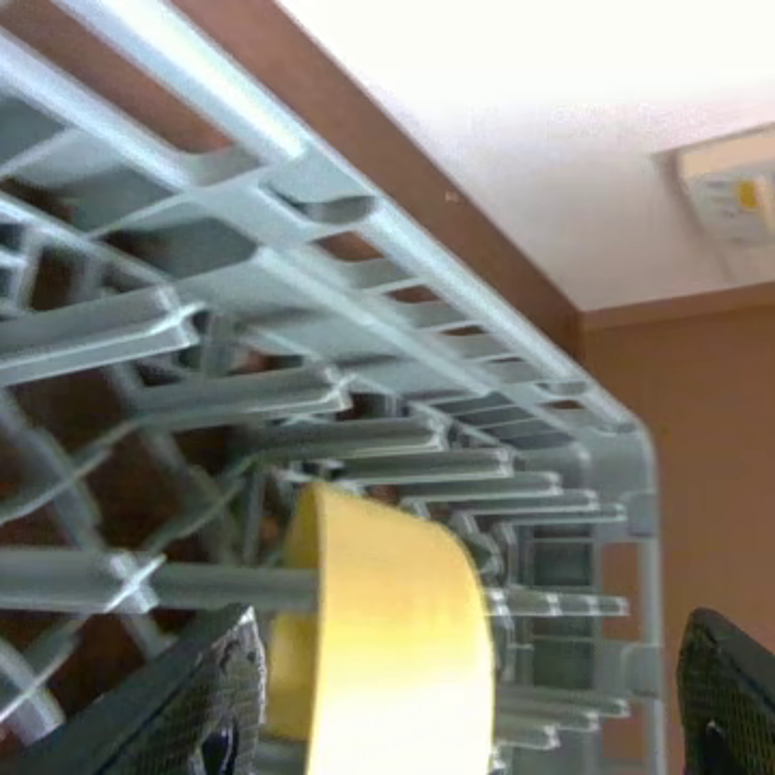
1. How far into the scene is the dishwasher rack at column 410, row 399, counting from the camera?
From the viewpoint of this photo, the dishwasher rack is 0.355 m away.
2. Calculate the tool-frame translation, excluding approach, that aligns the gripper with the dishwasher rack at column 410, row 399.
Aligning the claw with the dishwasher rack at column 410, row 399 in the end effector's frame takes 0.026 m left and 0.082 m down.
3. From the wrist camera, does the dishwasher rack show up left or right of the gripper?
The side of the gripper that the dishwasher rack is on is the left.
